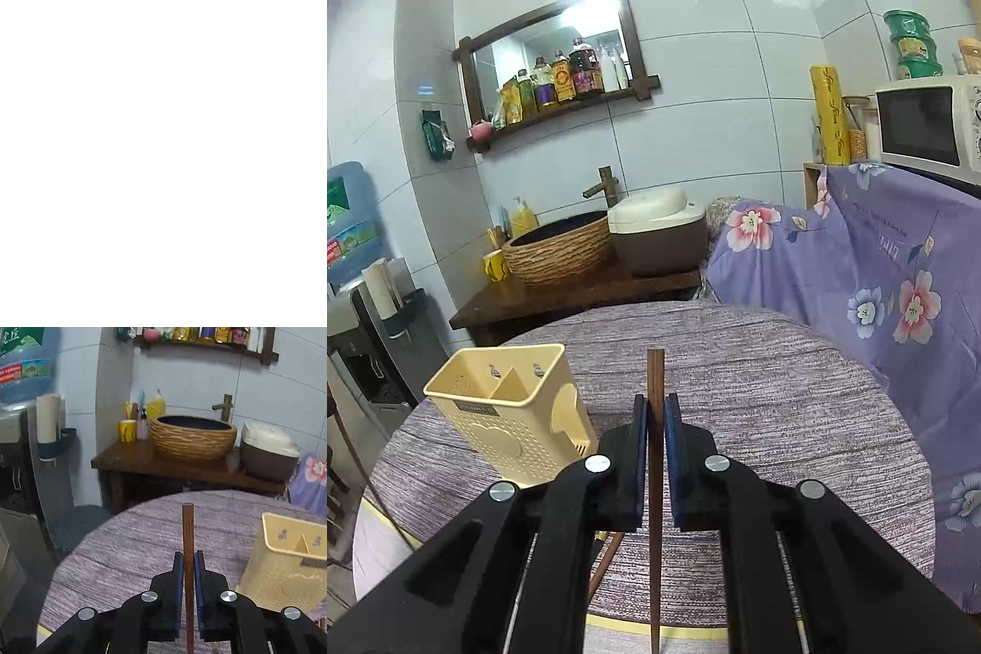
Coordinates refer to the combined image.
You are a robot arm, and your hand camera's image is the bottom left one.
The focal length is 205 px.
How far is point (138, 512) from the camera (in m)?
0.48
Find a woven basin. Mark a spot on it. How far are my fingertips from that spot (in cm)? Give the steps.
Where the fingertips would meet: at (188, 558), depth ~ 13.1 cm
Woven basin: at (192, 437), depth ~ 71.0 cm
Forward = object depth - fingertip depth = 71.0 - 13.1 = 57.9 cm
Right of the fingertips ~ 1.4 cm
Down from the fingertips ~ -28.1 cm
Total distance = sqrt(forward**2 + right**2 + down**2) = sqrt(57.9**2 + 1.4**2 + (-28.1)**2) = 64.4 cm
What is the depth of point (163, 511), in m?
0.49
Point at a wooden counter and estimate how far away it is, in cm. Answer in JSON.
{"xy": [175, 468], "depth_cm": 74.6}
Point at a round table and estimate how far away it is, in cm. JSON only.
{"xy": [136, 549], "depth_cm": 38.0}
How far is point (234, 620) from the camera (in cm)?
6.6
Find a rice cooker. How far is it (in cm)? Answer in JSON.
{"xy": [268, 451], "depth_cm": 65.6}
